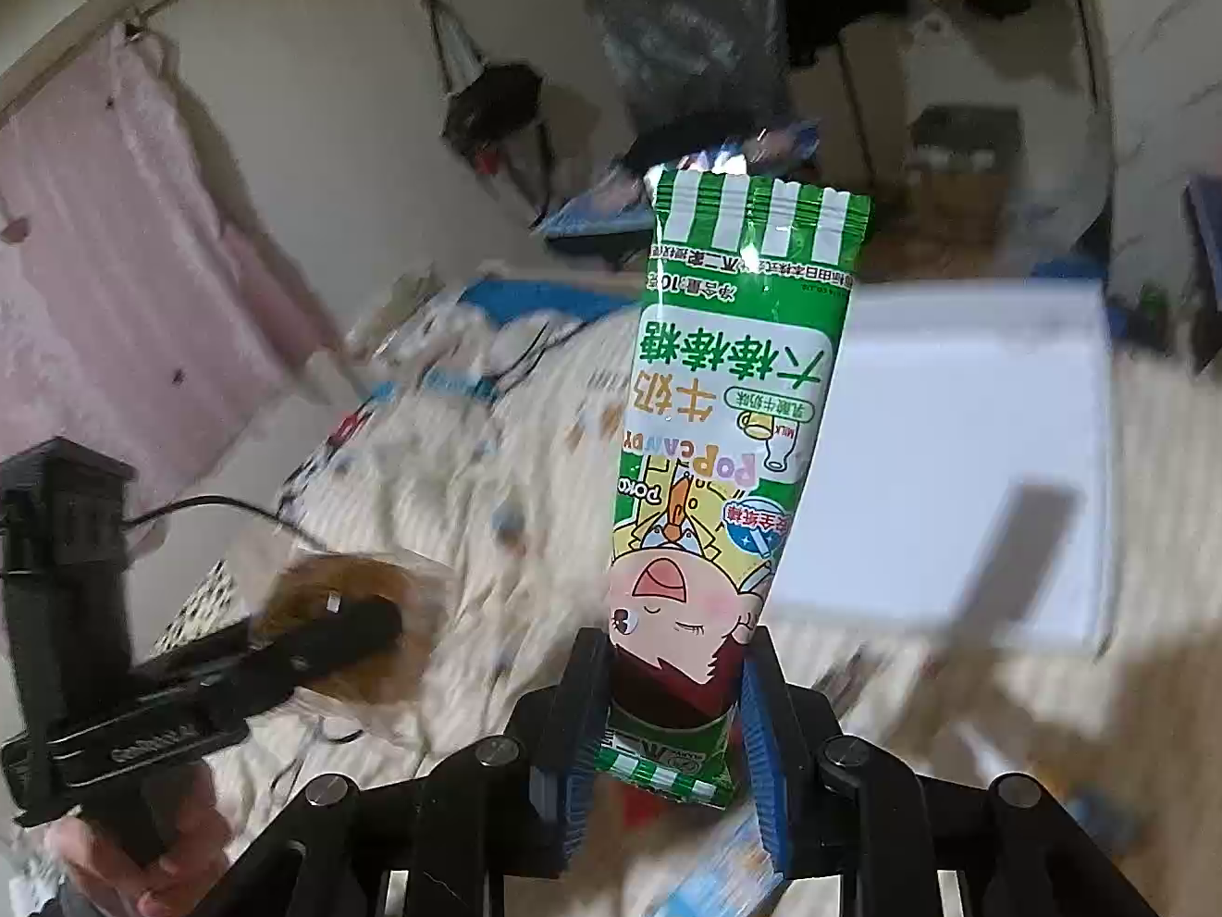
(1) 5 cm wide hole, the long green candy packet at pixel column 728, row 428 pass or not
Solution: Yes.
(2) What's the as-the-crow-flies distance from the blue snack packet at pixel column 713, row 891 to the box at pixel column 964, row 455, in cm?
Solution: 24.1 cm.
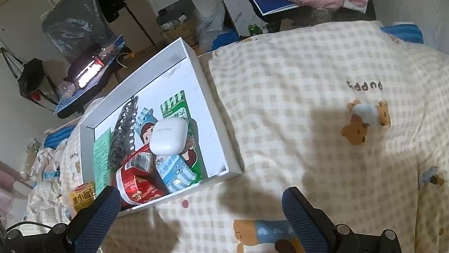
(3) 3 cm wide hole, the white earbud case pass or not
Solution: No.
